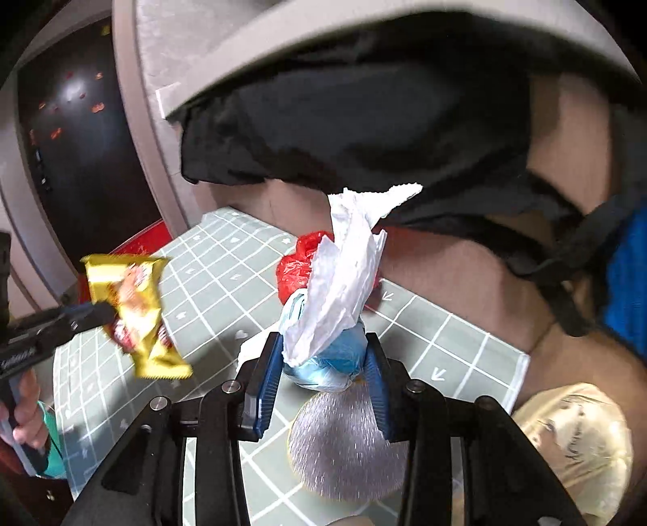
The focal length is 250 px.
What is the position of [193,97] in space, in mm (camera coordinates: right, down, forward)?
(-265, -364, 364)

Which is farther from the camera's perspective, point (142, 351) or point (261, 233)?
point (261, 233)

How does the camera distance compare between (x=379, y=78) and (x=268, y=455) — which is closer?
(x=379, y=78)

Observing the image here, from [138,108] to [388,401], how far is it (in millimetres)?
879

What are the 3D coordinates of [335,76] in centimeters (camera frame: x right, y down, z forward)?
(1.2, -17.5, 16.8)

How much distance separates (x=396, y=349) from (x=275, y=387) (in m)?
0.170

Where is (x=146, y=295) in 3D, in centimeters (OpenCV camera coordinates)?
(-12.7, 1.6, 14.8)

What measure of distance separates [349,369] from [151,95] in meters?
0.881

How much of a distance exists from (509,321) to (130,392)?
0.439 metres

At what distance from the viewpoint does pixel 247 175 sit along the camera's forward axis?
0.385m

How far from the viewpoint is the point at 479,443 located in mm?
49

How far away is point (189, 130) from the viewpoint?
42.9 centimetres

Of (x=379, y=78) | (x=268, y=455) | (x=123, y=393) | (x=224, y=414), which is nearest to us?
(x=224, y=414)

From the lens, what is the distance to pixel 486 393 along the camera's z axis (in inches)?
6.82

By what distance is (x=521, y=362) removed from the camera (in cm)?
18.1

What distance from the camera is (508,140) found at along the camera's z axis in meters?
0.115

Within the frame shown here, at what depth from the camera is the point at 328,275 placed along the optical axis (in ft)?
0.339

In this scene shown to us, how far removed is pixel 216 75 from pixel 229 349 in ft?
1.311

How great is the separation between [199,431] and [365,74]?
0.772ft

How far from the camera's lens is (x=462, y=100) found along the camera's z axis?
0.116m

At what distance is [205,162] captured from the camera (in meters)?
0.428

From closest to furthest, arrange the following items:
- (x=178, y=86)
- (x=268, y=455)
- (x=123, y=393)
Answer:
(x=268, y=455) → (x=123, y=393) → (x=178, y=86)
